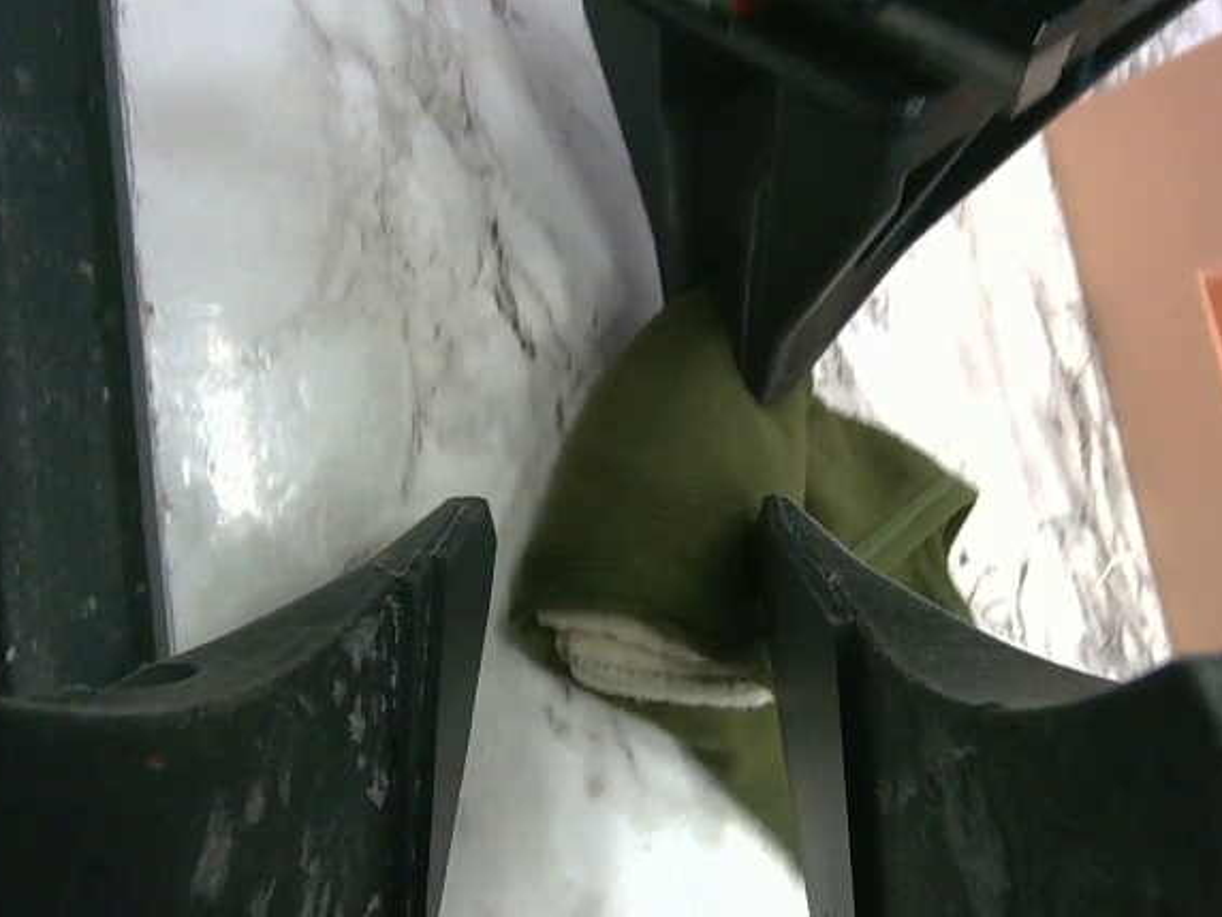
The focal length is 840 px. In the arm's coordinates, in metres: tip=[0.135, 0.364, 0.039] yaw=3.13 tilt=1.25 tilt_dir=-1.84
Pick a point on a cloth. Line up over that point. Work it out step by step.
Cloth: pixel (635, 601)
Spot straight below the gripper: (625, 519)
Error right in the image ≈ -0.001 m
Error up in the image ≈ -0.015 m
Image right, in the arm's axes = (cos(yaw), sin(yaw)) = (cos(3.13), sin(3.13)) = (-1.000, 0.012)
Image up, in the arm's axes = (-sin(yaw), cos(yaw)) = (-0.012, -1.000)
Move = error right × image right + error up × image up = -0.001 × (-1.000, 0.012) + (-0.015) × (-0.012, -1.000) = (0.001, 0.015) m
New position = tip + move = (0.135, 0.364) + (0.001, 0.015) = (0.136, 0.379) m
Length of the move = √(0.001² + 0.015²) = 0.015 m
Lined up to begin with (within 0.02 m)? 0.015 < 0.02, so yes
